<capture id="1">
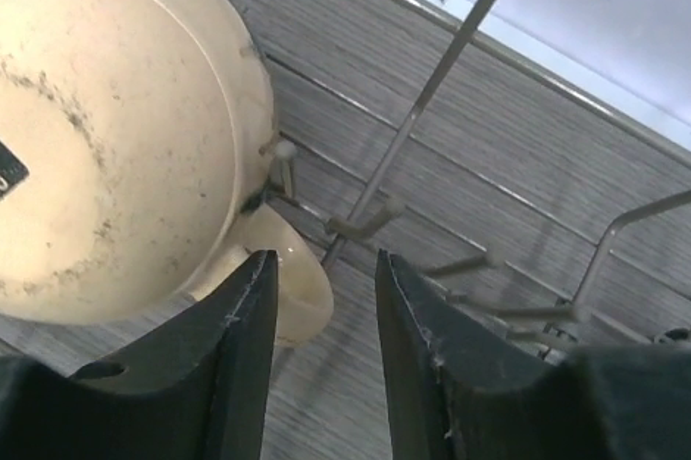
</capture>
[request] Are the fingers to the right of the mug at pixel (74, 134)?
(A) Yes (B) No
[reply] A
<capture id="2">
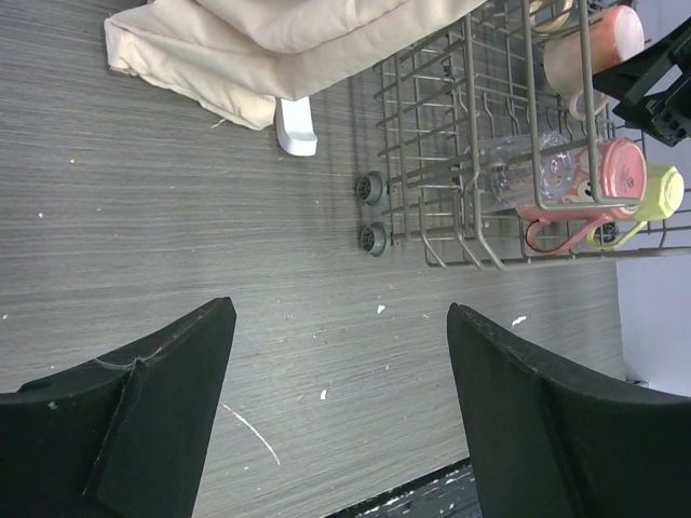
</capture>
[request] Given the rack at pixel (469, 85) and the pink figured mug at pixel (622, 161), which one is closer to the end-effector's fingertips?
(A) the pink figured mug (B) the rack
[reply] B
